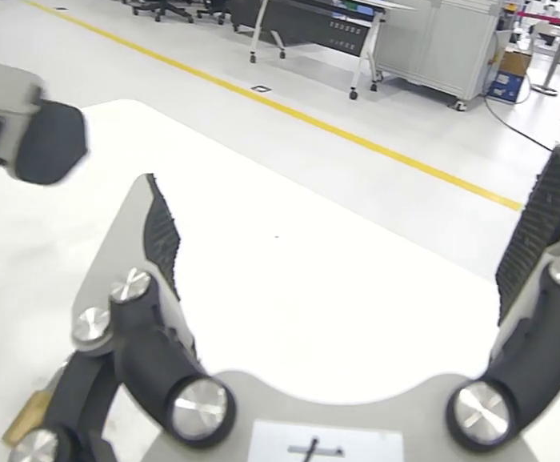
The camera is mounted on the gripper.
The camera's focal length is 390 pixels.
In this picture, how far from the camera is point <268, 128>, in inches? 87.7 in.
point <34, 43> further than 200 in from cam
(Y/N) N.
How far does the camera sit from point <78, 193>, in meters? 0.459 m.
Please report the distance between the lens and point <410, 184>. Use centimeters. 185.5 cm.
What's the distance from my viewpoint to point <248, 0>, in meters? 3.720 m.
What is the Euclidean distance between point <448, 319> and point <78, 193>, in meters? 0.420 m.
